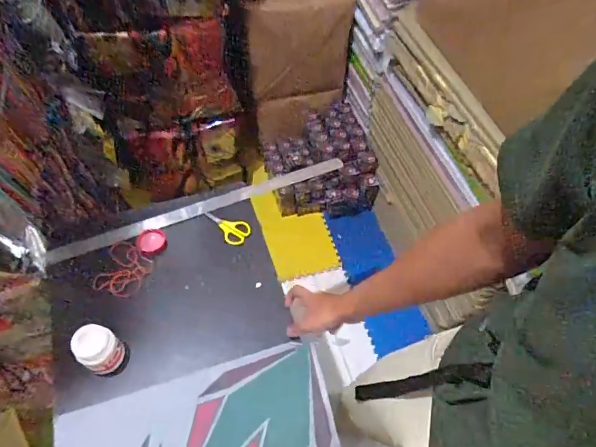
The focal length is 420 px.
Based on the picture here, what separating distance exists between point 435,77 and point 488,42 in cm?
25.8

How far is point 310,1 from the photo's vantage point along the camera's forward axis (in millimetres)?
1330

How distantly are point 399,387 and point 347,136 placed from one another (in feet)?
3.842

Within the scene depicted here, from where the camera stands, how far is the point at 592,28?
2.491 ft

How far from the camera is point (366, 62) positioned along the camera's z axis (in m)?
1.489

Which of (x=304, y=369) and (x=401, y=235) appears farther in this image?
(x=401, y=235)

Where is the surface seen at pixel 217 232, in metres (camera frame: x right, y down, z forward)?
(-0.162, 0.018, 0.842)

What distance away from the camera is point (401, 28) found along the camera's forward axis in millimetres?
1189

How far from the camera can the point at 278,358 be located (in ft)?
2.294

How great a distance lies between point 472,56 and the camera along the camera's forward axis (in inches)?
34.40

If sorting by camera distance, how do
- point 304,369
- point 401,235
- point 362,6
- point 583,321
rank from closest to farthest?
point 583,321
point 304,369
point 362,6
point 401,235

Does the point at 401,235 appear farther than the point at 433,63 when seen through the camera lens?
Yes

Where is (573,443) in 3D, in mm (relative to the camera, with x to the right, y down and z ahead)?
(220, 176, 334)

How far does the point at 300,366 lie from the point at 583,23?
2.581 feet

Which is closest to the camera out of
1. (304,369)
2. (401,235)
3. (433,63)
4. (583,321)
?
(583,321)

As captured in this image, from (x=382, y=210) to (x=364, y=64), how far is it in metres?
0.537

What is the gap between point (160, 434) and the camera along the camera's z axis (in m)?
0.633

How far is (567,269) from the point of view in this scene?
336 mm

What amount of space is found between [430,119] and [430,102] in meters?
0.046

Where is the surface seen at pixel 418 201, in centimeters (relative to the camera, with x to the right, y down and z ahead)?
(40.7, -7.4, 141.0)

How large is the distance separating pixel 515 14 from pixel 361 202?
0.948m

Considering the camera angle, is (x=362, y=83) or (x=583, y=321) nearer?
(x=583, y=321)

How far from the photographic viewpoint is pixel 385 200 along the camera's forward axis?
156.6cm
